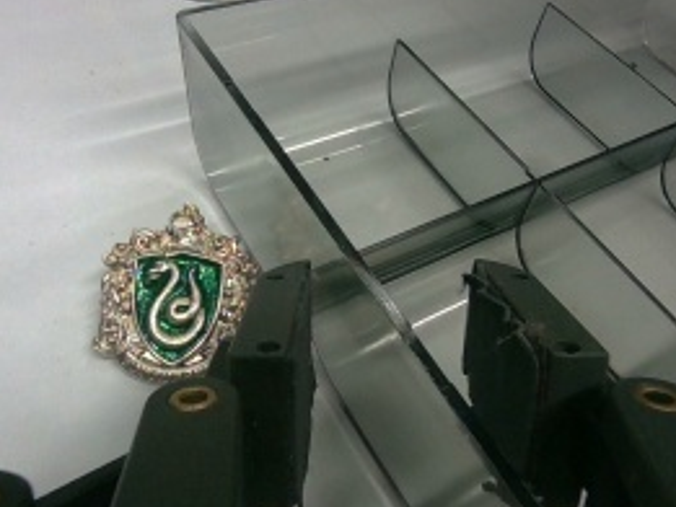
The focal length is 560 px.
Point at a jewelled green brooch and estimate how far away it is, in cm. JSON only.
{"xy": [180, 275], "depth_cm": 12.0}
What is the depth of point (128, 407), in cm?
11.5
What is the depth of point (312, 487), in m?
0.11
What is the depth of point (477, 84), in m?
0.19
